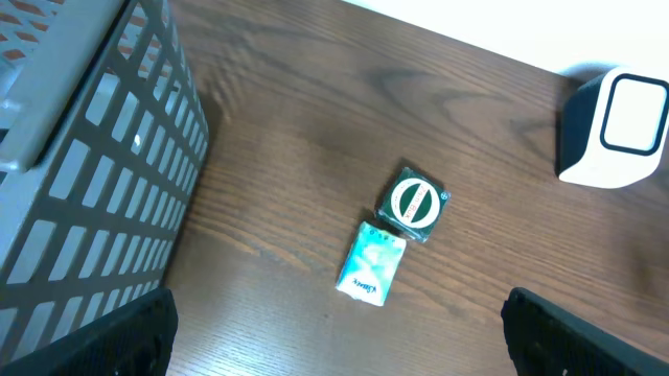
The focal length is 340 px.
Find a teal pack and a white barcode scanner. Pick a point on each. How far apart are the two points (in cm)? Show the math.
Teal pack: at (377, 249), depth ≈ 35.5 cm
White barcode scanner: at (614, 113), depth ≈ 37.0 cm
Offset in the image plane ≈ 30.1 cm
Depth offset = 37.0 - 35.5 = 1.5 cm
Total distance = sqrt(offset in the image plane^2 + depth offset^2) = sqrt(30.1^2 + 1.5^2) = 30.1 cm
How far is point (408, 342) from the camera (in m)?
0.369
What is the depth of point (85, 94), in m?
0.134
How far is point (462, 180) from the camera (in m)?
0.419
